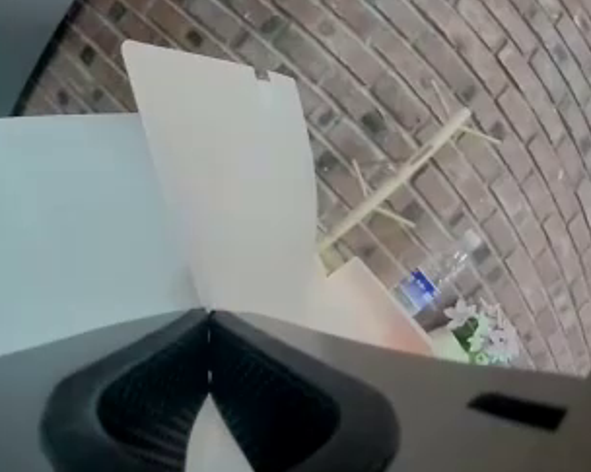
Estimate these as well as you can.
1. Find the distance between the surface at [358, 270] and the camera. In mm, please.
About 449 mm from the camera.
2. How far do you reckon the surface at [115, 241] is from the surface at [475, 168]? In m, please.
That's roughly 0.637 m.
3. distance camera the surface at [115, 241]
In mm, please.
It's 168 mm away.
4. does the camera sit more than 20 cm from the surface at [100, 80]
Yep.
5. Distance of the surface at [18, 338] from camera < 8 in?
Yep.
